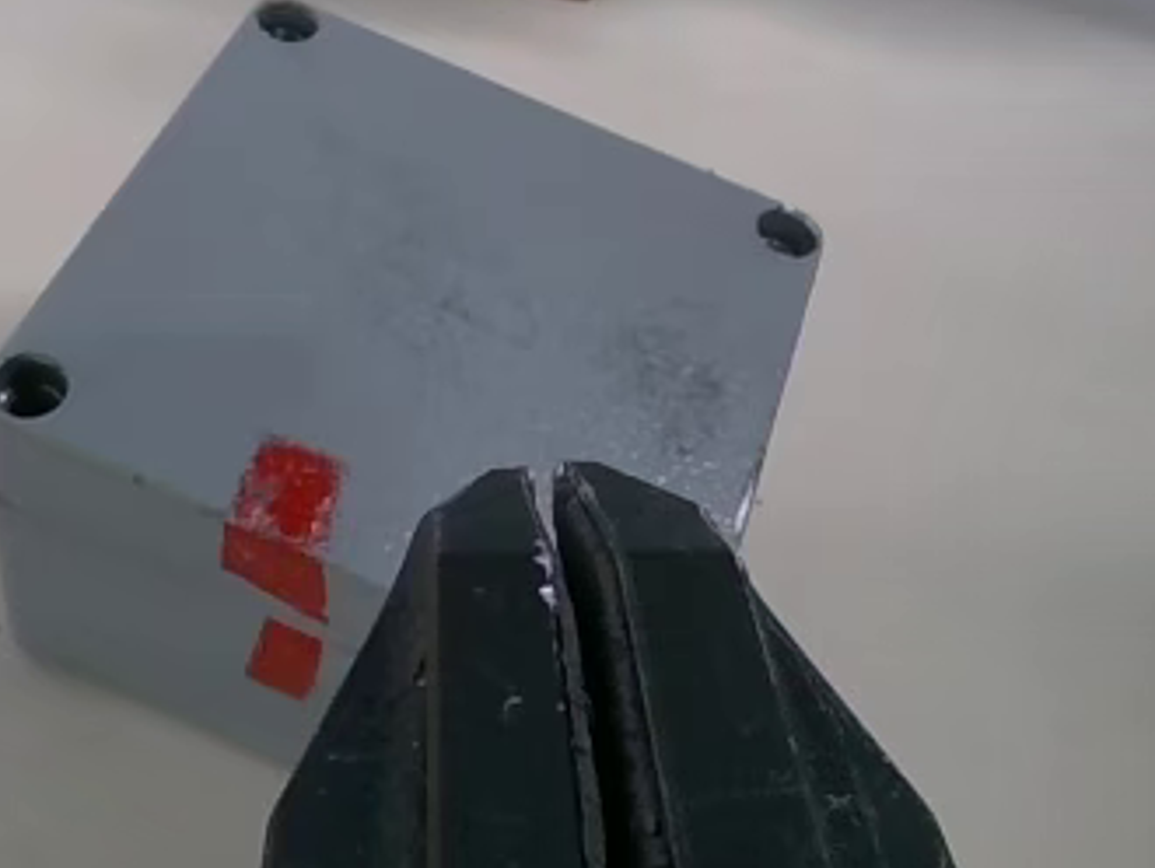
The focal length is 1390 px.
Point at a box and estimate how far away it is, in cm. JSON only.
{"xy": [134, 561], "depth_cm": 14.6}
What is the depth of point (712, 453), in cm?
15.0
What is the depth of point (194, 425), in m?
0.140
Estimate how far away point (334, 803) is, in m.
0.065
